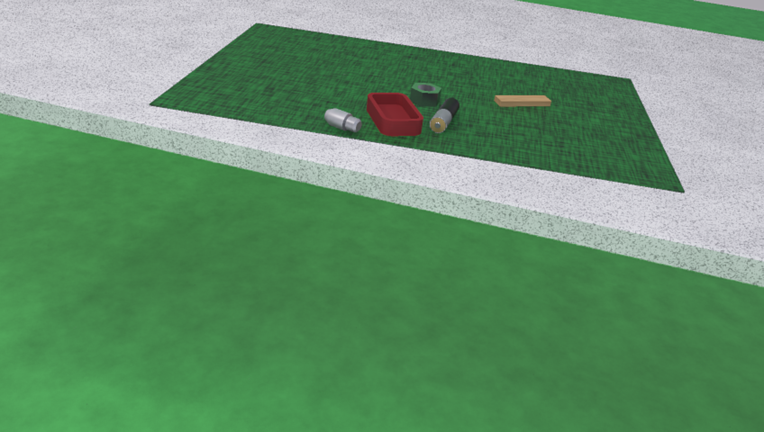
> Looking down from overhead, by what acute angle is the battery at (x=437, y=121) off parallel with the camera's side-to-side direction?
72 deg.
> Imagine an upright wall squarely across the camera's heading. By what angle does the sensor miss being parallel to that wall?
31 deg.
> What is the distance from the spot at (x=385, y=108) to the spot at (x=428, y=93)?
5.8 cm.
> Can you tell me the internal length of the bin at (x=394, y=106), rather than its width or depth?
7.0 cm.
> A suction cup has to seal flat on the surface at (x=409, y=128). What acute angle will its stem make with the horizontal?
0 deg.
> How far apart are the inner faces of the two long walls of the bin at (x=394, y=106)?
3.6 cm.
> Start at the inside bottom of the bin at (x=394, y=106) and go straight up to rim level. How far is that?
1.2 cm.
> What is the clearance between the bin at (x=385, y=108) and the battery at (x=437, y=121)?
0.9 cm.
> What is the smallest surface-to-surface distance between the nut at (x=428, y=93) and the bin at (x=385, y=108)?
2.3 cm.
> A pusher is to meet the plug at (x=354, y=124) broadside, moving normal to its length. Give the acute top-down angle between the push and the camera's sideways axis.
60 deg.
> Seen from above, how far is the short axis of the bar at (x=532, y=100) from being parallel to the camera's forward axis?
15 deg.
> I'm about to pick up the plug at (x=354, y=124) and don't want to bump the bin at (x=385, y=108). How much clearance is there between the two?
2.1 cm.
